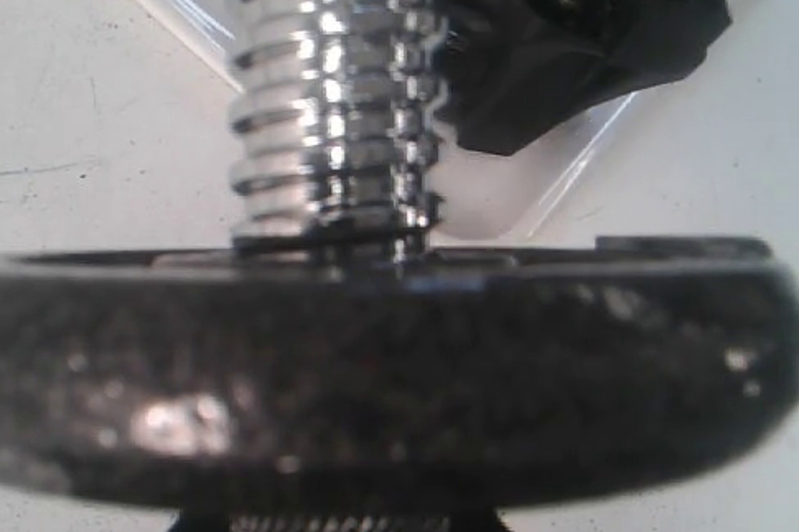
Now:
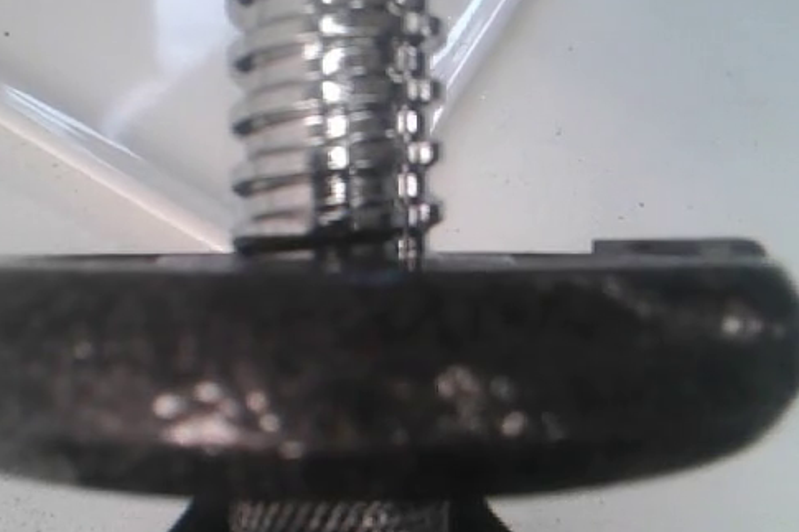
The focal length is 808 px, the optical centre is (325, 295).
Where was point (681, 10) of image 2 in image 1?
out of view
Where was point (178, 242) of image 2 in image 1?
hidden
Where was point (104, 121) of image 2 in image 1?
hidden
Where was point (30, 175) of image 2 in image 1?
[213, 109]
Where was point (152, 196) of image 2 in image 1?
hidden
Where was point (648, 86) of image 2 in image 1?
out of view
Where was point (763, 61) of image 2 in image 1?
out of view
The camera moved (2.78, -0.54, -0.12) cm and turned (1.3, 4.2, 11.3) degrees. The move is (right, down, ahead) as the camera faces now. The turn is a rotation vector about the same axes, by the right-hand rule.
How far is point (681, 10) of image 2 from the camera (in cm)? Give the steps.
Match in image 1: out of view, so can't triangulate
Depth by eye ≈ 36.7 cm
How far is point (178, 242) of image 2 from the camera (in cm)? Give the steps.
Match in image 1: hidden, so can't triangulate
Depth by eye ≈ 25.1 cm
